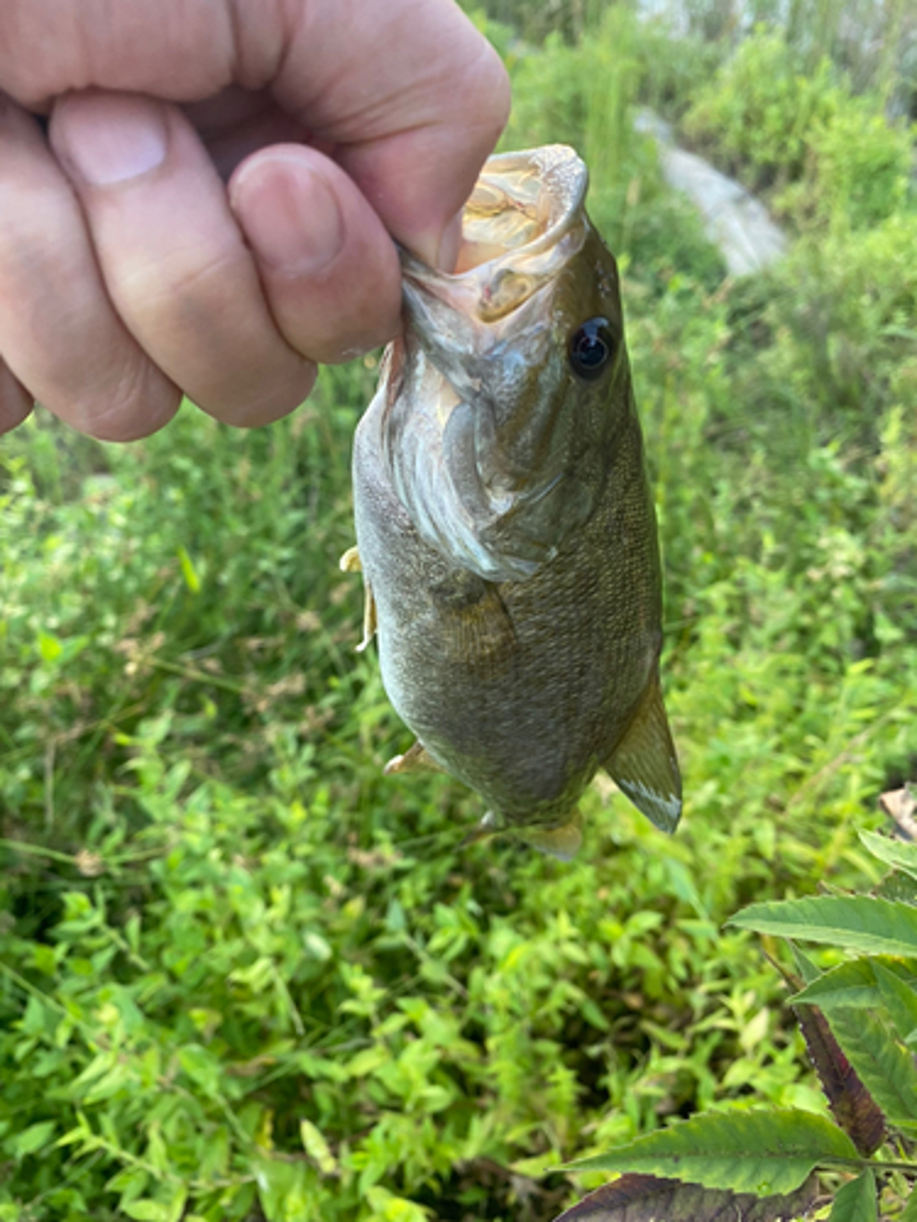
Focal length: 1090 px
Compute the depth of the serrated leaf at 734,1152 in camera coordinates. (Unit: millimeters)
270 mm
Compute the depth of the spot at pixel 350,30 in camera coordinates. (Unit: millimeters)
274 mm
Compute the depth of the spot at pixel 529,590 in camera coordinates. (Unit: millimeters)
379 mm
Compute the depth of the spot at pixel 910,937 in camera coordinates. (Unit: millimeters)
268 mm
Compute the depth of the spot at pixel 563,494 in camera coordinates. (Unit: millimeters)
347 mm
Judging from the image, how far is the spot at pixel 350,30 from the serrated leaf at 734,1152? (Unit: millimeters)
296 mm
